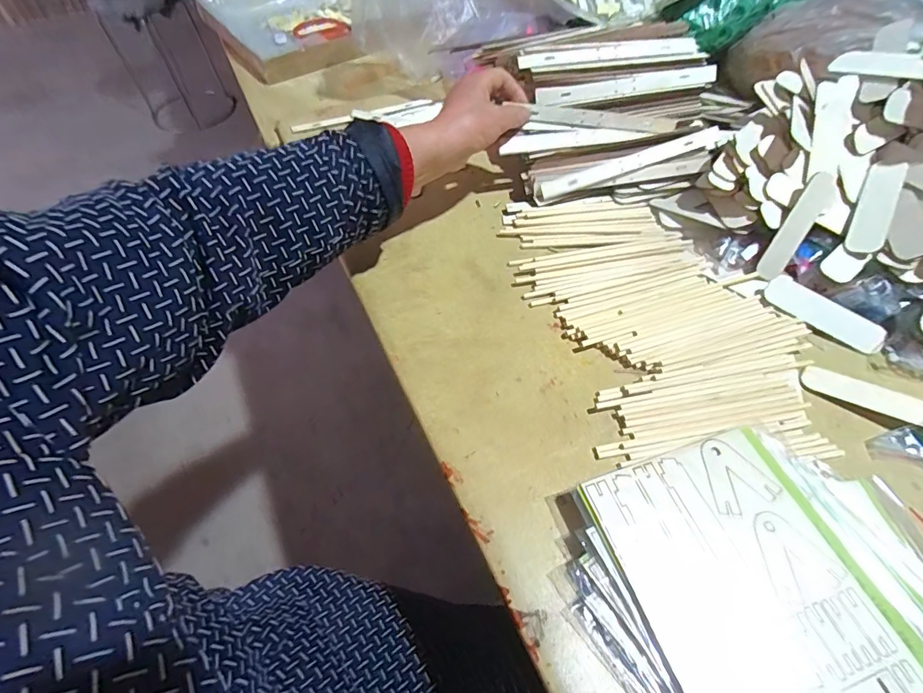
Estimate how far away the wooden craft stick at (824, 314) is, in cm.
41.8
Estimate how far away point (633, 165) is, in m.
0.495
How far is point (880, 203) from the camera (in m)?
0.427
